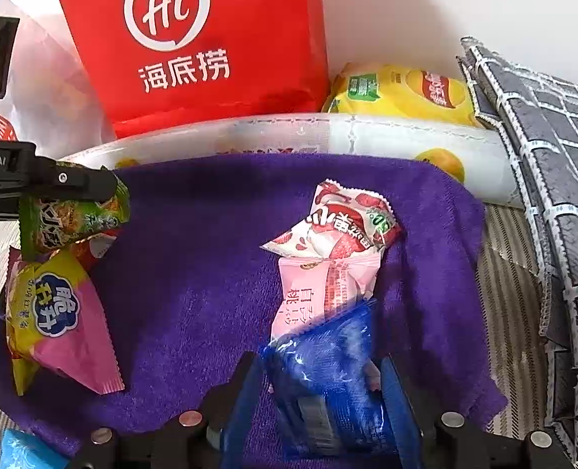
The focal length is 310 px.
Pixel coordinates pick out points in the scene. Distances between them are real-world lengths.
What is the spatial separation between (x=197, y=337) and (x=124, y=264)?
9.0cm

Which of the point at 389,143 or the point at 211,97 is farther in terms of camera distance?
the point at 211,97

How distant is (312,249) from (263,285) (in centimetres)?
3.5

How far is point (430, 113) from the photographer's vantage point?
232 millimetres

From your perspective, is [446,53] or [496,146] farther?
[446,53]

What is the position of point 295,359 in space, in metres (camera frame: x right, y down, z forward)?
(0.002, 0.045, 0.105)

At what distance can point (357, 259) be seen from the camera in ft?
0.48

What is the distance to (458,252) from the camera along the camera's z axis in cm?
13.8

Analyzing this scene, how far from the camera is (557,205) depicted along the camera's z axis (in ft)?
0.37

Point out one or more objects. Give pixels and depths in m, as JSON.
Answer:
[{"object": "pale pink packet", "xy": [320, 287], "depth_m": 0.137}, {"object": "blue packet", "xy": [330, 387], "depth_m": 0.097}, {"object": "pink-and-yellow packet", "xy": [60, 327], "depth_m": 0.130}, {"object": "purple towel", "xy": [195, 262], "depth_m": 0.194}, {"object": "strawberry-print packet", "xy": [340, 222], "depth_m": 0.171}]

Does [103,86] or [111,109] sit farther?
[111,109]

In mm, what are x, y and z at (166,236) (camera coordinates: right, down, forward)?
(-89, -1, 213)

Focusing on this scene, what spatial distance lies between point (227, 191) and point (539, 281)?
21.5 cm

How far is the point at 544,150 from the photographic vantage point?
0.12m

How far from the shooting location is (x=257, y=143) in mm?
212

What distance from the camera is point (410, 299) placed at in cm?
14.7

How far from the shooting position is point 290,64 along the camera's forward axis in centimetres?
21.1

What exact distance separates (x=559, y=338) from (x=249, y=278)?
0.18 m
